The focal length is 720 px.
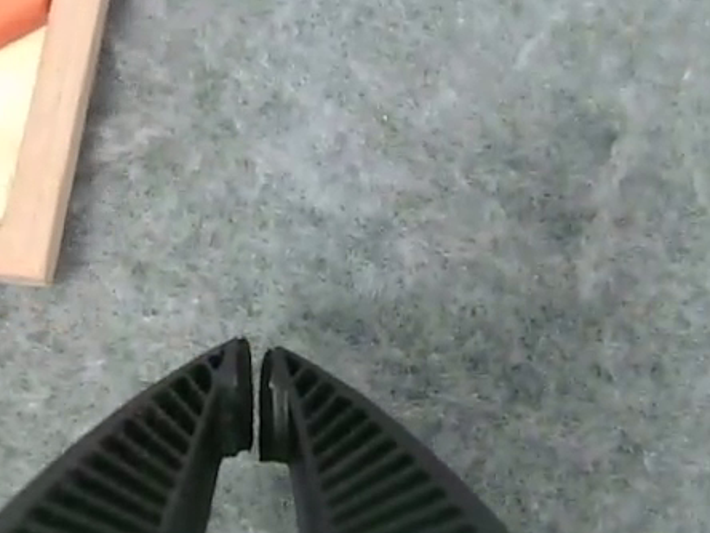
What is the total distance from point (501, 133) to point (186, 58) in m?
0.079

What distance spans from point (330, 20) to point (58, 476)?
0.129m

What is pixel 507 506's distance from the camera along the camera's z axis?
16.6 centimetres

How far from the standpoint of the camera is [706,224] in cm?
18.9

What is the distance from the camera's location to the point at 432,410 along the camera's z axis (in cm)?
16.6

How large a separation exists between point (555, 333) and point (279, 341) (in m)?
0.065

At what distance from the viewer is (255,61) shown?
0.174 metres

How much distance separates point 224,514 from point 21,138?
91 mm

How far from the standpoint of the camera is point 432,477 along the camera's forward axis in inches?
3.84

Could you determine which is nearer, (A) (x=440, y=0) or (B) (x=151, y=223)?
(B) (x=151, y=223)

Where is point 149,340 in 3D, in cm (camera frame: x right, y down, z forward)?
(-4.5, 1.6, 15.6)

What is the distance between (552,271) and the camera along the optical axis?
0.179 m

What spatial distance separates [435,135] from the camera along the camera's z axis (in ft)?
0.589

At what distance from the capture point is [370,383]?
164 mm

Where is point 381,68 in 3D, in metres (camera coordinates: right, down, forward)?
(0.007, -0.049, 0.180)

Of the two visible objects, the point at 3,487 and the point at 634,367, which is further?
the point at 634,367

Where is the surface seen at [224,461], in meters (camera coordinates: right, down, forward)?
(-0.027, 0.041, 0.152)

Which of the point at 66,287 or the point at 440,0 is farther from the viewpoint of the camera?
the point at 440,0

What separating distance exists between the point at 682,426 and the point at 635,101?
0.080m

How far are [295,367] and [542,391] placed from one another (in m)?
0.071

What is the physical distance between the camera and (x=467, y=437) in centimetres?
16.7
